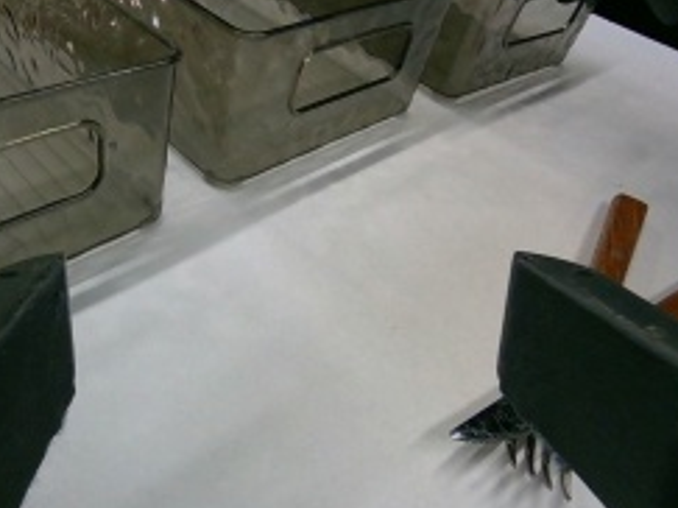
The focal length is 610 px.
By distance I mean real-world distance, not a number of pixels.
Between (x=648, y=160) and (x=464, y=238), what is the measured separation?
170mm

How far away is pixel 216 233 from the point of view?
0.836 feet

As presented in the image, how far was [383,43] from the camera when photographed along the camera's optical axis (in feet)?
1.056

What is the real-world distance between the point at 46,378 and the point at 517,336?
7.2cm

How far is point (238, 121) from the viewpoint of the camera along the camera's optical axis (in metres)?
0.254

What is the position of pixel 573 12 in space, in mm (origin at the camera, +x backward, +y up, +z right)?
(-431, 162, 154)

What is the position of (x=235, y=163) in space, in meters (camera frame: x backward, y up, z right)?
(-0.271, 0.041, -0.047)

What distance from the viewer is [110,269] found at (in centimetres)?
22.5

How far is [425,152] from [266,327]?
162mm

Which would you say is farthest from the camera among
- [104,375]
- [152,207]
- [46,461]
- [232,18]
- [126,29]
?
[232,18]

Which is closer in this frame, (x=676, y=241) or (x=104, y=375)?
(x=104, y=375)

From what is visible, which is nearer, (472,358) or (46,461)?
(46,461)

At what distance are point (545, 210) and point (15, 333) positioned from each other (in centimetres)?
29.9

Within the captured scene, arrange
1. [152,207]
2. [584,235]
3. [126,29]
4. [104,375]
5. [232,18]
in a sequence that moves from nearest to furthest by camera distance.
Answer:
[104,375] < [126,29] < [152,207] < [584,235] < [232,18]

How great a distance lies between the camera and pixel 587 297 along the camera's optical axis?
0.090 meters

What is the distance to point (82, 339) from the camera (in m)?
0.199

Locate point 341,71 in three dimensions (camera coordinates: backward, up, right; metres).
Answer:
(-0.326, 0.098, 0.000)

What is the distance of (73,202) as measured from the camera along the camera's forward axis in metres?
0.203

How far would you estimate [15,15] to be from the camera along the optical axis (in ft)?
0.891

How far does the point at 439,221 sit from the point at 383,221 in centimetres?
2.9

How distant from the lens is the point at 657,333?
0.268 ft

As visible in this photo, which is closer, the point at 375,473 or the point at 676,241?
the point at 375,473

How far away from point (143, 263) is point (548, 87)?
32.7 centimetres
